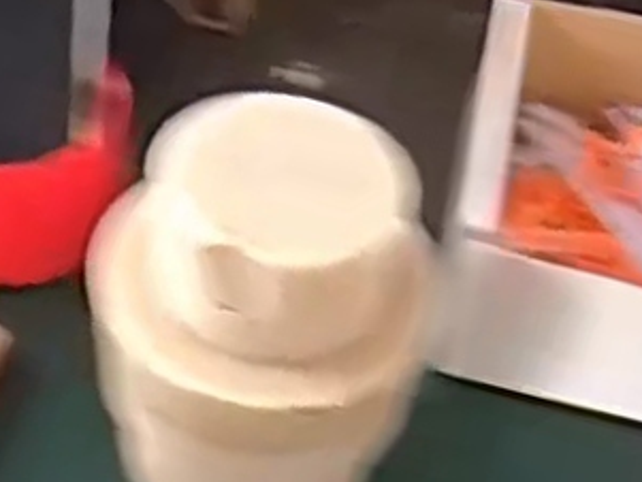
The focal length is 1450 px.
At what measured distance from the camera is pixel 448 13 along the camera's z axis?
0.78 metres

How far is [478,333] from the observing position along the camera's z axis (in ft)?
1.91

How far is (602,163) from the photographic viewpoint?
2.221ft

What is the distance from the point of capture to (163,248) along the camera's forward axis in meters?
0.48

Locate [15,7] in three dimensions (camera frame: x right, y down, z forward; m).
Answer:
(-0.134, -0.103, 0.630)

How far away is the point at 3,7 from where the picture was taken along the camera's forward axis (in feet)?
2.06

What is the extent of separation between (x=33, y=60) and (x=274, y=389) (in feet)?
0.77

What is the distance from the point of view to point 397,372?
0.50 m

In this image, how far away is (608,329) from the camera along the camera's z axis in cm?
58.4

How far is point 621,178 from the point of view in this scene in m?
0.67

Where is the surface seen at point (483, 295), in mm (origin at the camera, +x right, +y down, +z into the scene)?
(63, 21, 580)

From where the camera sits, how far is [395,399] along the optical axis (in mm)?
516

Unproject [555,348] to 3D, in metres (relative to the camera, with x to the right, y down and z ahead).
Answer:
(0.092, 0.042, 0.585)
